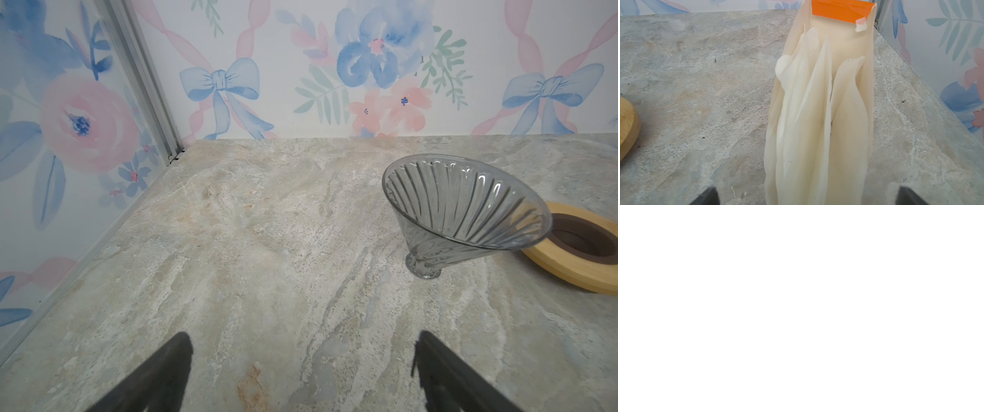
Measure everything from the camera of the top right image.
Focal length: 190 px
From the hand's current position, the pale holder at pixel (x=864, y=97) is to the right.
Laterally, the coffee filters at pixel (x=816, y=140) lies away from the gripper tips by 0.2 in to the right.
To be level with the coffee filters at pixel (x=816, y=140), the gripper must still advance 1.1 in.
For pointing at the coffee filters at pixel (x=816, y=140), the required shift in the wrist image is up.
